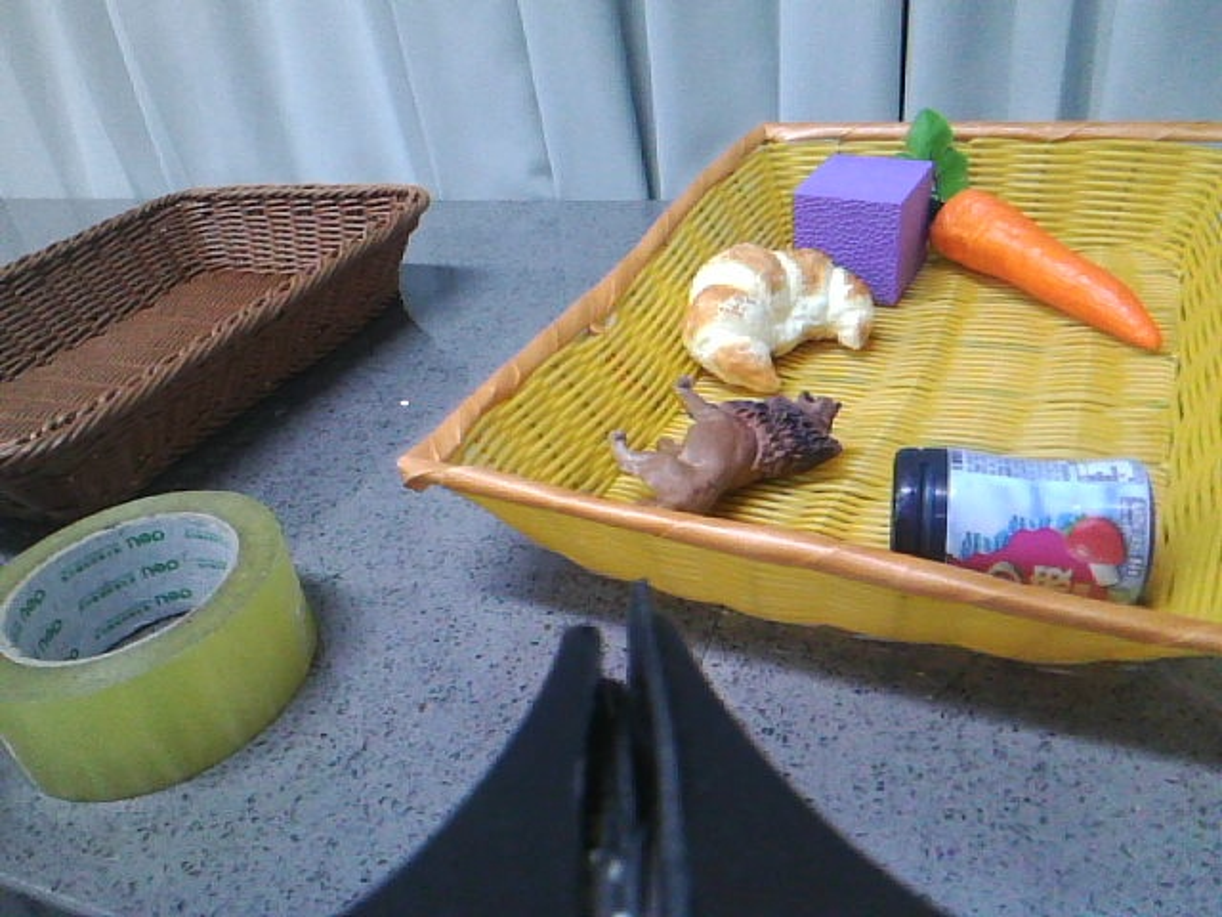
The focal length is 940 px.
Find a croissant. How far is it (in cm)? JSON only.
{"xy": [764, 304], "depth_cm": 46.7}
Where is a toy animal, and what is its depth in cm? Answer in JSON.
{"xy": [737, 442], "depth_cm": 38.0}
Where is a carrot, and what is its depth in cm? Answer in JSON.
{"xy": [1039, 262], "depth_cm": 48.2}
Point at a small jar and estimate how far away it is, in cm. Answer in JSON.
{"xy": [1020, 520], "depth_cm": 30.6}
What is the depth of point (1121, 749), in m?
0.284
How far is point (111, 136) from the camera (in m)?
0.943
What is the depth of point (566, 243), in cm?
70.5
